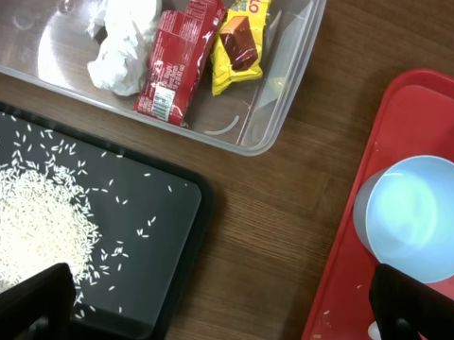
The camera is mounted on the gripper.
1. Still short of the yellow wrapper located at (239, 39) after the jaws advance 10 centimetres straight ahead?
Yes
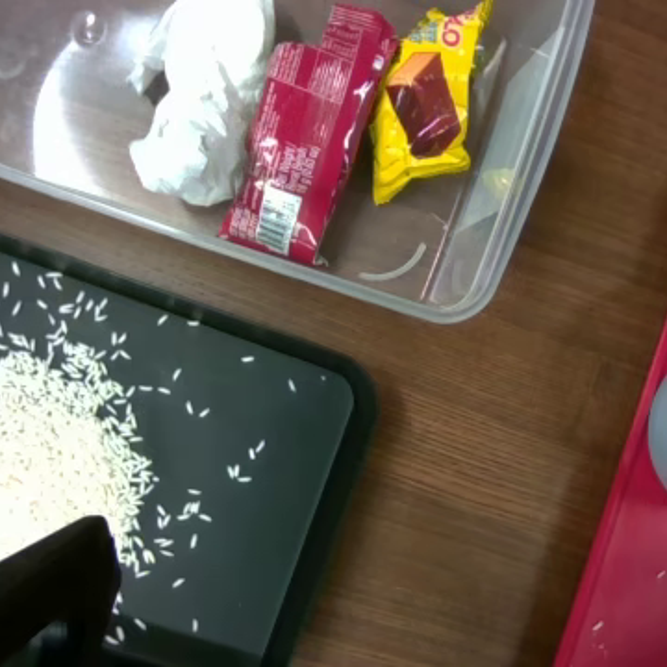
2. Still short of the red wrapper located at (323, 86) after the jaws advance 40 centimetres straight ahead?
No
